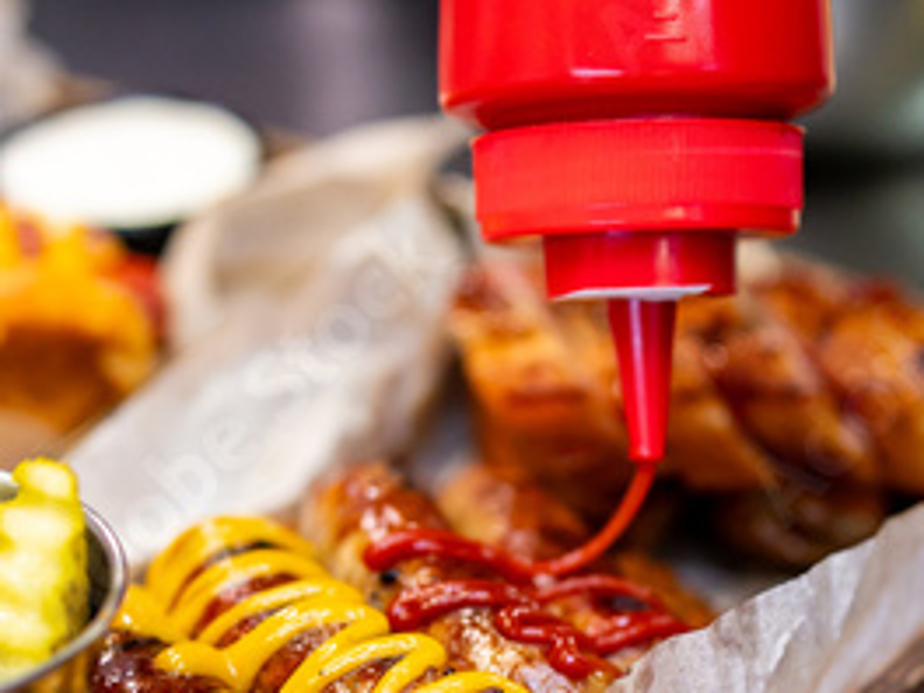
Question: Can u tell how long the red bottle cap at column 638, row 176 is
Answer: approx. 4.9 centimetres

Question: how far away is the red bottle cap at column 638, row 176 from the camera in this shot
Answer: approx. 36.0 centimetres

